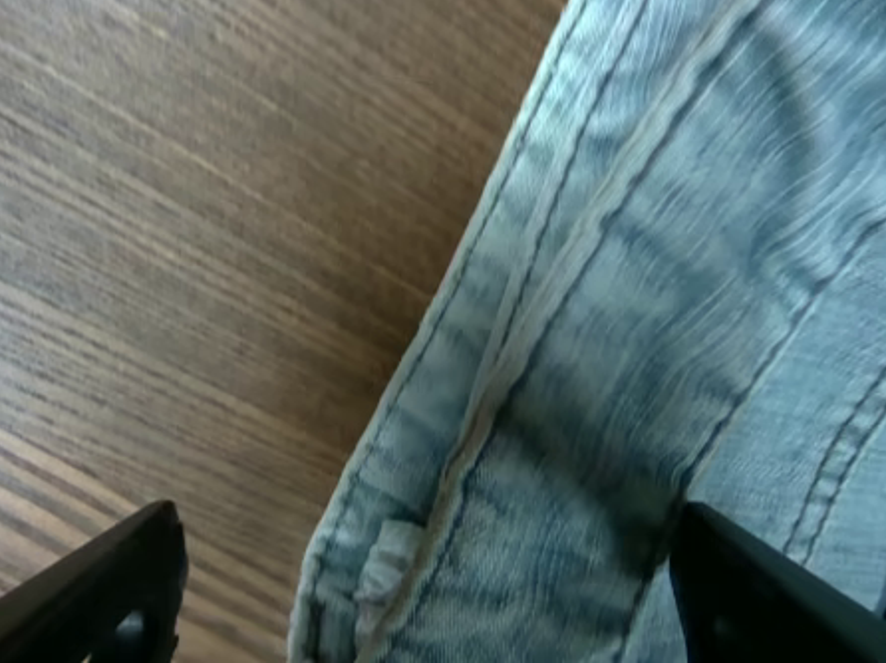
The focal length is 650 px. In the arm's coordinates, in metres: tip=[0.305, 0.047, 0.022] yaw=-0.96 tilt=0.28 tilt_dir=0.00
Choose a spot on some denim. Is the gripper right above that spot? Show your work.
Denim: pixel (743, 326)
Spot straight below the gripper: (402, 439)
Error right in the image: about 0.067 m
Error up in the image: about 0.023 m
Image right, in the arm's axes = (cos(yaw), sin(yaw)) = (cos(-0.96), sin(-0.96)) = (0.574, -0.819)
Image up, in the arm's axes = (-sin(yaw), cos(yaw)) = (0.819, 0.574)
Move = error right * image right + error up * image up = 0.067 * (0.574, -0.819) + 0.023 * (0.819, 0.574) = (0.057, -0.042) m
New position = tip + move = (0.305, 0.047) + (0.057, -0.042) = (0.362, 0.005) m
Length of the move = sqrt(0.057^2 + (-0.042)^2) = 0.071 m
Lined up (within 0.02 m)? 0.071 >= 0.02, so no
